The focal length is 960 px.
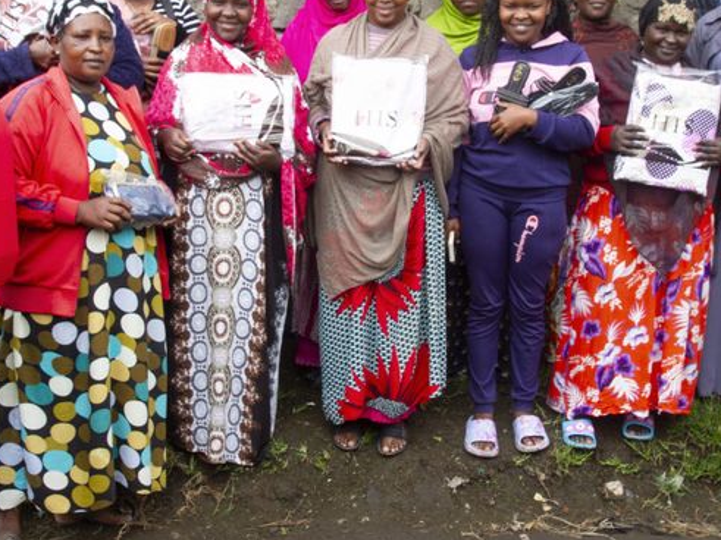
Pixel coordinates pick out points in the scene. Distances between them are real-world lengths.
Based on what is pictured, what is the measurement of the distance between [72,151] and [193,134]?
53 centimetres

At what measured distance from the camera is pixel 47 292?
317 centimetres

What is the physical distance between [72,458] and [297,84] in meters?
1.61

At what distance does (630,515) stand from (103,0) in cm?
279

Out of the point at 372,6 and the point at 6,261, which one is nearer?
the point at 6,261

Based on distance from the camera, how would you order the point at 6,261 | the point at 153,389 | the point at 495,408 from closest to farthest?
1. the point at 6,261
2. the point at 153,389
3. the point at 495,408

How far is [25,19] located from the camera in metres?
3.59

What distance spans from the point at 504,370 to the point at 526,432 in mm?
559

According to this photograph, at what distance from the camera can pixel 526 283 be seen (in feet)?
12.9

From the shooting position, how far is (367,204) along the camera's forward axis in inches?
147

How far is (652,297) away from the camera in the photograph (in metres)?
3.95

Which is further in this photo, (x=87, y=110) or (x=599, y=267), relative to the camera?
(x=599, y=267)

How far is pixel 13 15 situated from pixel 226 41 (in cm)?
81

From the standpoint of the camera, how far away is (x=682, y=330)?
4.02 metres

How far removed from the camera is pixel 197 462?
3.87m

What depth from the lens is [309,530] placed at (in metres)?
3.73

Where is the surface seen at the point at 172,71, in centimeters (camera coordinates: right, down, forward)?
(-72, -76, 363)

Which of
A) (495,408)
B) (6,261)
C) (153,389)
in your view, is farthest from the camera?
(495,408)

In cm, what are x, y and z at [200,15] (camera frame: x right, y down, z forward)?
(-78, -124, 460)

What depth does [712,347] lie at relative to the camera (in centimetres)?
423

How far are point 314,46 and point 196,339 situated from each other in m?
1.44

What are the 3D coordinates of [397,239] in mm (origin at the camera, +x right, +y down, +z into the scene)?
(141, -118, 3701)
